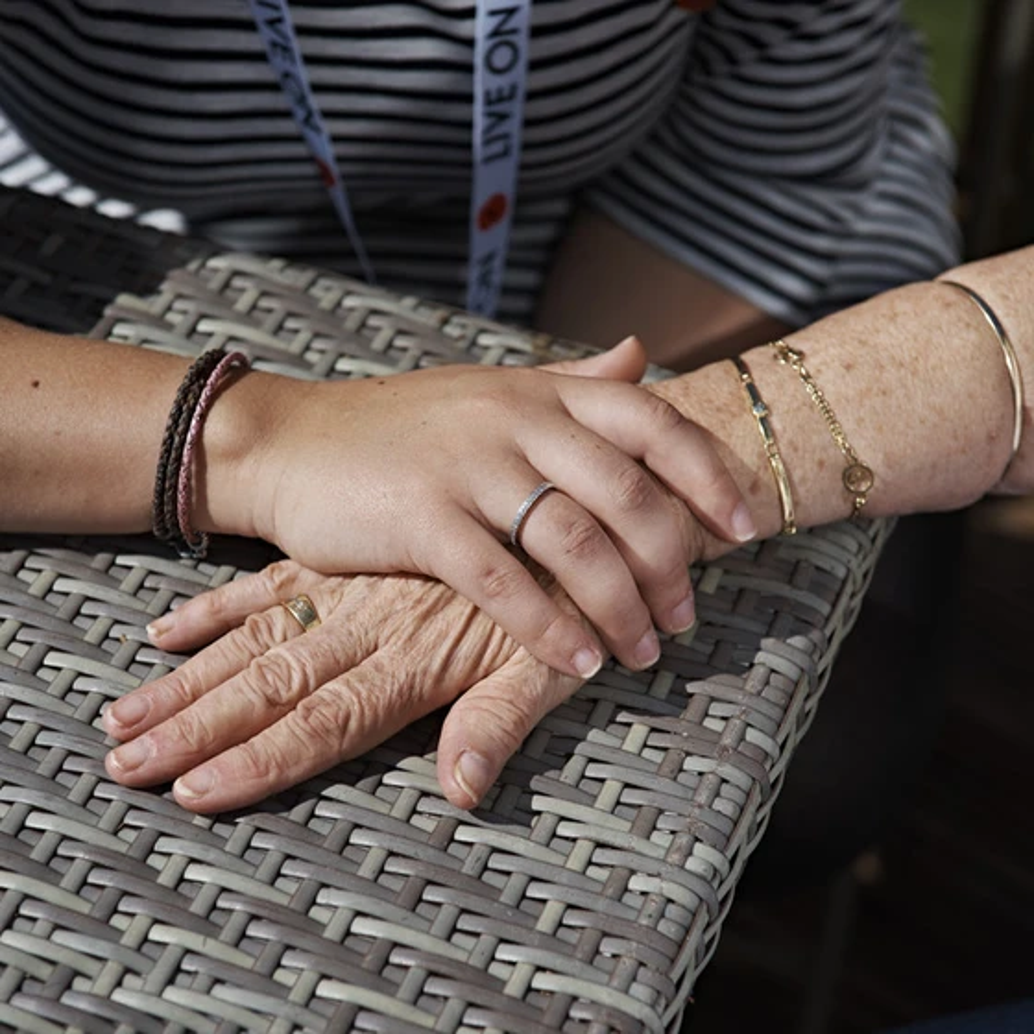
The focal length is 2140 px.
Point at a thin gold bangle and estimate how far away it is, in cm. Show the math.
Position in the image: (1007, 364)
Edges: (972, 288), (1010, 466)
Span in pixels = √((1010 − 972)² + (466 − 288)²) = 182 px
Actual span ≈ 5.7 cm
Depth = focal length × actual span / span in pixels = 2140 × 5.7 / 182 = 67.0 cm
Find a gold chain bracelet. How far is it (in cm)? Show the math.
Position in the image: (855, 466)
Edges: (781, 340), (866, 499)
Span in pixels = √((866 − 781)² + (499 − 340)²) = 180 px
Actual span ≈ 5.6 cm
Depth = focal length × actual span / span in pixels = 2140 × 5.6 / 180 = 66.6 cm
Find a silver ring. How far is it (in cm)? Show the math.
Position in the image: (527, 510)
Edges: (510, 543), (545, 482)
Span in pixels = √((545 − 510)² + (543 − 482)²) = 70 px
Actual span ≈ 2.1 cm
Depth = focal length × actual span / span in pixels = 2140 × 2.1 / 70 = 64.2 cm
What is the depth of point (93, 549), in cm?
64.3
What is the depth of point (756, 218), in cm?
84.2
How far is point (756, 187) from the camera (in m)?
0.84
